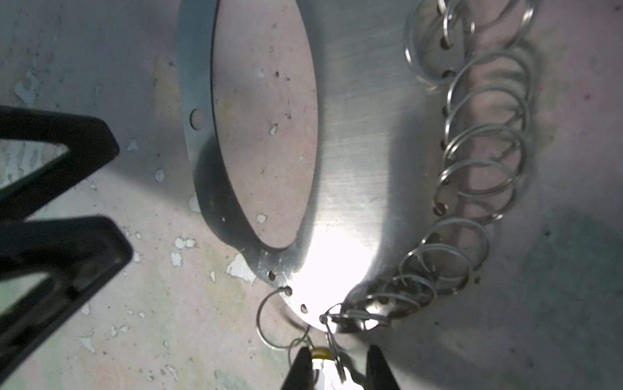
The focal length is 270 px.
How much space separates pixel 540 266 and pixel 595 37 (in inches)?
2.48

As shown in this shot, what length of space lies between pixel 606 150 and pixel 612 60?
0.076ft

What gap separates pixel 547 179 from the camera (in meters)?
0.077

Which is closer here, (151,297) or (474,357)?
(474,357)

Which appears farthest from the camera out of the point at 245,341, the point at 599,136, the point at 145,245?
the point at 145,245

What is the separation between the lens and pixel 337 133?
10.4 cm

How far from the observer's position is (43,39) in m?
0.177

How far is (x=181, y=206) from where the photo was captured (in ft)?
0.465

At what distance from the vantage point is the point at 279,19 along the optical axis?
111mm

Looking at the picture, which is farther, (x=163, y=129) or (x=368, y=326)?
(x=163, y=129)

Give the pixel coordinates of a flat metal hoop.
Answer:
(360, 162)

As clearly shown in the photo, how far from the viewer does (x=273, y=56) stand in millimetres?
113

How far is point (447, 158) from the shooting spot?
0.088m

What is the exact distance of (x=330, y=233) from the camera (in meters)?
0.109

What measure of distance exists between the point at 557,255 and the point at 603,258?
0.037 ft

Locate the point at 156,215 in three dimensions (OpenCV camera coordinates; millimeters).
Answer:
(-80, 11, 150)

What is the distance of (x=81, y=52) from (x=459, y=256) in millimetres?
212

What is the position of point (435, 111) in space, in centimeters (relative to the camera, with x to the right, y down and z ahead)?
(4.2, -2.6, 8.9)
